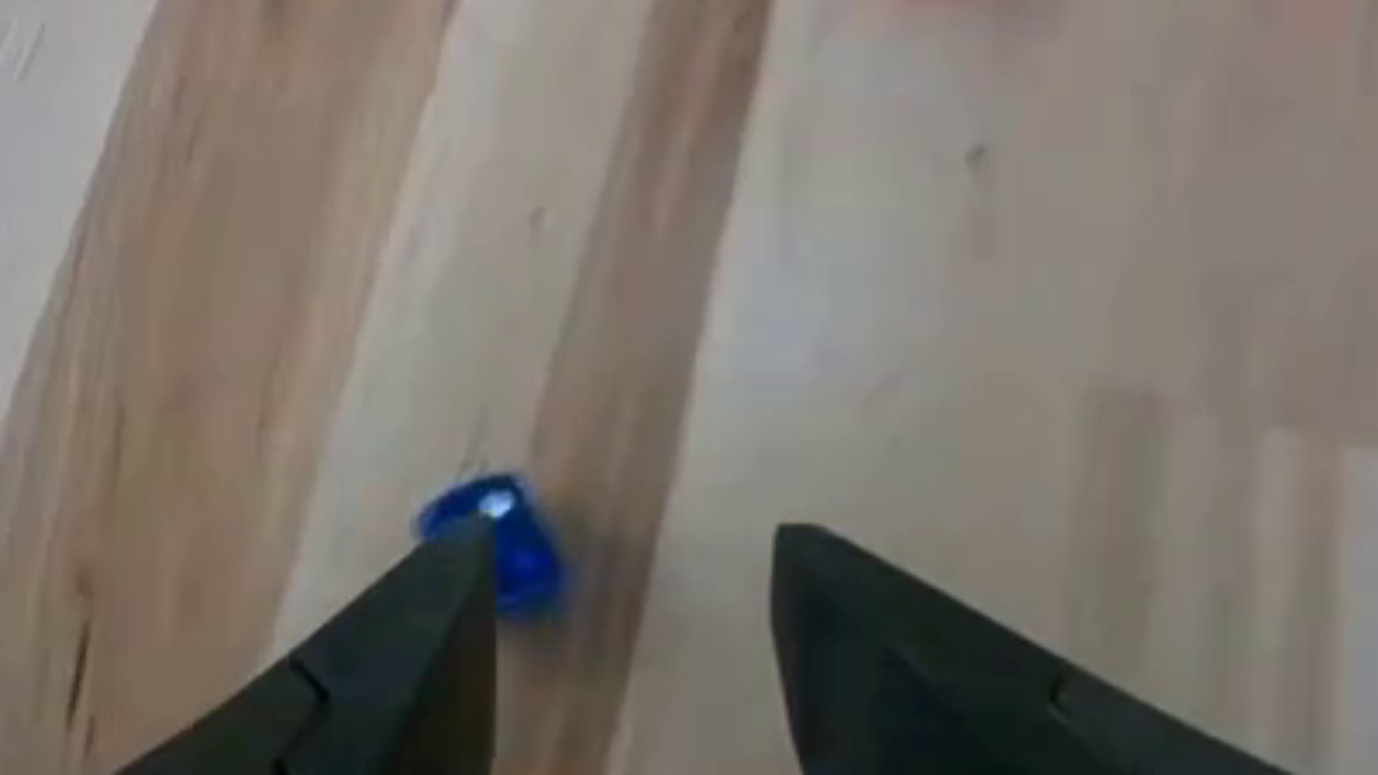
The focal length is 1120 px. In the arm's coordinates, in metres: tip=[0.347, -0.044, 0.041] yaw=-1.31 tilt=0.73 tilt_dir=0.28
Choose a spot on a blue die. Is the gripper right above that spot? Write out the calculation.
Blue die: pixel (528, 559)
Where the gripper would land: (620, 639)
Error right in the image ≈ -0.011 m
Error up in the image ≈ 0.009 m
Image right, in the arm's axes = (cos(yaw), sin(yaw)) = (cos(-1.31), sin(-1.31)) = (0.258, -0.966)
Image up, in the arm's axes = (-sin(yaw), cos(yaw)) = (0.966, 0.258)
Move = error right * image right + error up * image up = -0.011 * (0.258, -0.966) + 0.009 * (0.966, 0.258) = (0.006, 0.013) m
New position = tip + move = (0.347, -0.044) + (0.006, 0.013) = (0.353, -0.031) m
Length of the move = sqrt(0.006^2 + 0.013^2) = 0.014 m
Lined up (within 0.02 m)? 0.014 < 0.02, so yes
